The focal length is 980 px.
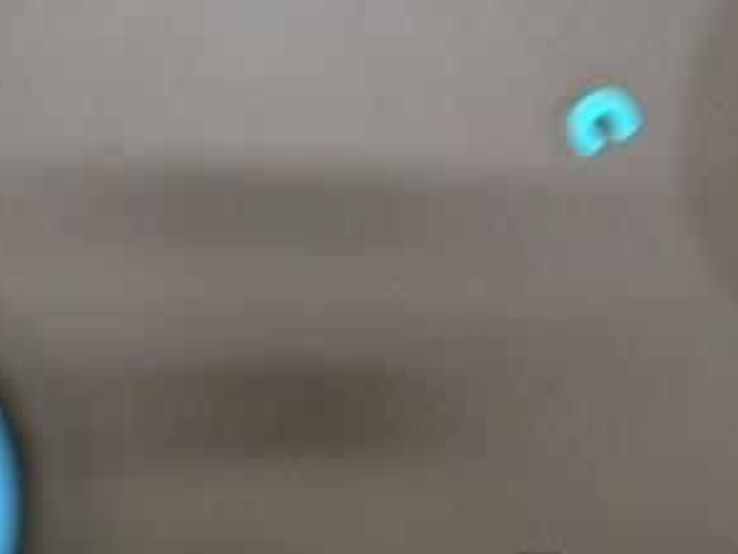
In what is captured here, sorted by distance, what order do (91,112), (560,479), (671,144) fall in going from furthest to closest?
(560,479) → (671,144) → (91,112)

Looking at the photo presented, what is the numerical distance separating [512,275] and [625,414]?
7.6 centimetres

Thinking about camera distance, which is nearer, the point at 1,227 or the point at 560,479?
the point at 1,227

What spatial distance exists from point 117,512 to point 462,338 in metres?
0.159

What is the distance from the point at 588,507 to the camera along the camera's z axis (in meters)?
0.423

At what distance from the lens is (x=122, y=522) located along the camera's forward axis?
0.404 m

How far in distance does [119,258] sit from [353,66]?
0.119 meters

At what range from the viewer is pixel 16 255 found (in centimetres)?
37.6

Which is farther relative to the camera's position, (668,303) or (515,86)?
(668,303)

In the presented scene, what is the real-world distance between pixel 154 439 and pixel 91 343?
0.047m

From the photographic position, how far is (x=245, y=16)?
0.365 metres

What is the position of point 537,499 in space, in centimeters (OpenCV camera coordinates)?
(6.9, 9.2, 42.0)

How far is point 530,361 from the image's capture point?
1.333ft

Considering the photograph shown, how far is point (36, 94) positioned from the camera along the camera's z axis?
1.192 ft

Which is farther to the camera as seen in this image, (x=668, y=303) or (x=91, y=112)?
(x=668, y=303)

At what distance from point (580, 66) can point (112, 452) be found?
242 mm

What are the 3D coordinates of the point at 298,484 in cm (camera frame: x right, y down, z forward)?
(-3.0, 8.5, 40.8)

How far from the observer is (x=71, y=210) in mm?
374

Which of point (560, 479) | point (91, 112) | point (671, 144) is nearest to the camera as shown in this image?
point (91, 112)

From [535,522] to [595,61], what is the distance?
191 millimetres

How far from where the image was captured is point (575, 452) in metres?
0.417

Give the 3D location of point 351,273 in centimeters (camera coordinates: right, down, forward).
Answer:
(-0.8, -0.2, 39.1)

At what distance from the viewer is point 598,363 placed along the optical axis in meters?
0.409
